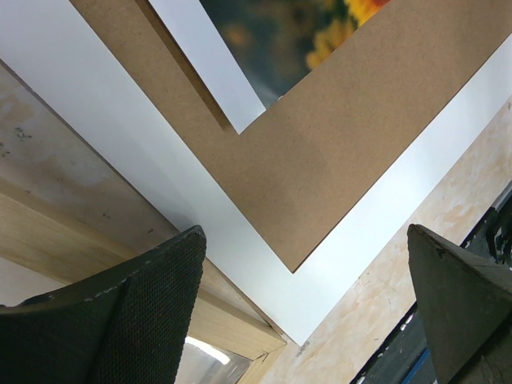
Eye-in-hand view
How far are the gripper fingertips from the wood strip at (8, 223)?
0.100 m
